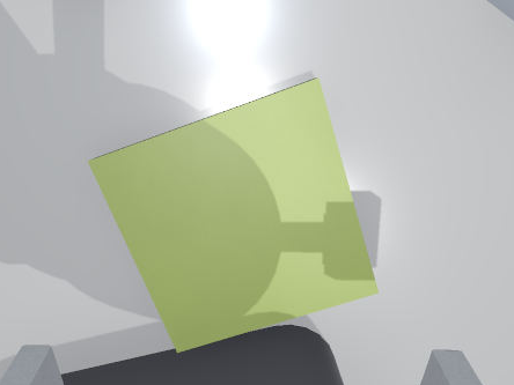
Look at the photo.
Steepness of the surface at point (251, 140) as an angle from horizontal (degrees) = 0
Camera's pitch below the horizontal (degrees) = 75
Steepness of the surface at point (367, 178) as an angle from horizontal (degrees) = 0
